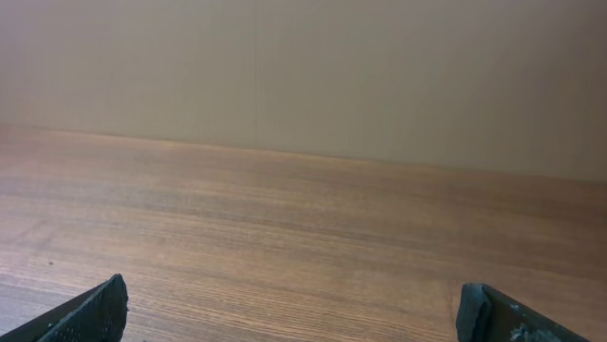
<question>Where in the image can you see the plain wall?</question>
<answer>column 302, row 50</answer>
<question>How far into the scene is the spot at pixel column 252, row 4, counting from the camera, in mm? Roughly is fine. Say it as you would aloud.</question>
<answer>five hundred fifty-five millimetres</answer>
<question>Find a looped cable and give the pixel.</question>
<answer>not visible</answer>
